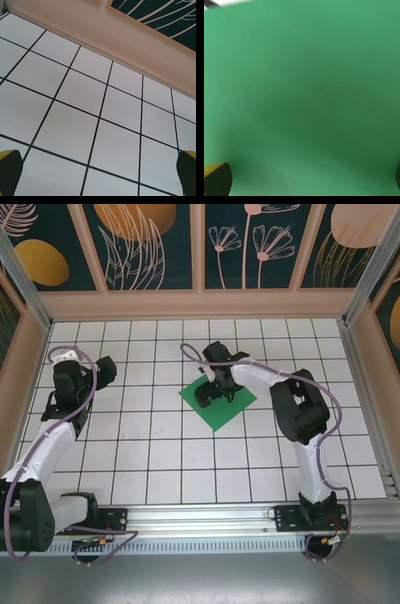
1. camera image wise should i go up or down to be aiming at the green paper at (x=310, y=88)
up
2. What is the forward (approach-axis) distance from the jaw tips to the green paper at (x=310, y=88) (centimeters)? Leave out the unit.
1.6
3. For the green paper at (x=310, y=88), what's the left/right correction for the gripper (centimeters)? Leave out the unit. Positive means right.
-0.2
